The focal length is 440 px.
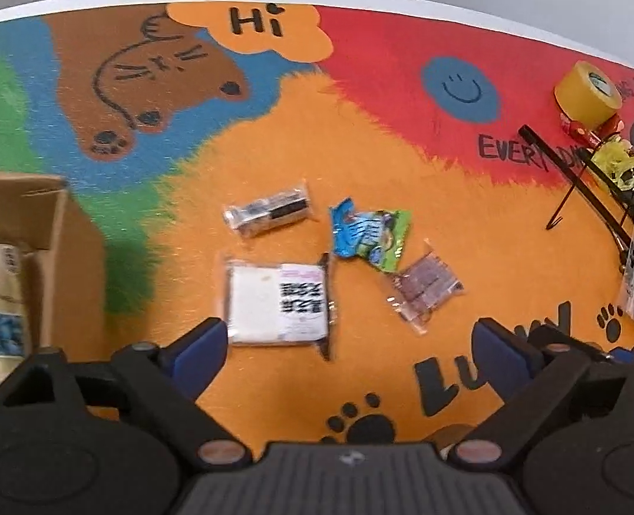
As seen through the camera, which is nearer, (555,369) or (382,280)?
(555,369)

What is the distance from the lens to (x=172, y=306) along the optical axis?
0.28m

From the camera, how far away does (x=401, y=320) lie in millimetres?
322

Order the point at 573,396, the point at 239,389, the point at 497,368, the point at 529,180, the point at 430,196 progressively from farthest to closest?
the point at 529,180, the point at 430,196, the point at 239,389, the point at 497,368, the point at 573,396

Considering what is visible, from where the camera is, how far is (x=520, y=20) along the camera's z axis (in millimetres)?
1004

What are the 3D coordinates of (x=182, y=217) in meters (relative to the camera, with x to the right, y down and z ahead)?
(-0.097, -0.028, 0.307)

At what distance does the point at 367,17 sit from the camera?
427 millimetres

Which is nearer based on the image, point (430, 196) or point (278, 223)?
point (278, 223)

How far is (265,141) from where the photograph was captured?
1.125 feet

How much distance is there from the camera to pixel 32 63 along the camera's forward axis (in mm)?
310

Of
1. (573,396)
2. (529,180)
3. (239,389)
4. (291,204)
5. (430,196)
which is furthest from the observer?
(529,180)

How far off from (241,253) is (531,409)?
258 millimetres

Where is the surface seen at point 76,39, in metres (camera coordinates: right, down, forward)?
(-0.231, -0.198, 0.330)

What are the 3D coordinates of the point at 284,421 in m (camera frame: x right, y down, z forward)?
(-0.023, 0.110, 0.279)

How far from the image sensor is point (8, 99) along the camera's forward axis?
0.29m

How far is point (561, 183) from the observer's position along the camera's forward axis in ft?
1.37

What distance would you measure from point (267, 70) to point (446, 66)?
201mm

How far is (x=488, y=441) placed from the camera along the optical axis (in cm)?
6.4

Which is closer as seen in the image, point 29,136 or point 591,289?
point 29,136

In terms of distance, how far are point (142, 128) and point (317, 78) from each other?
0.17 meters

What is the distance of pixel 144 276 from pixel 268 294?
89 millimetres

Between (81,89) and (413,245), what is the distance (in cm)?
31.1

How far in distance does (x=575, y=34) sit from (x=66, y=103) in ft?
3.52
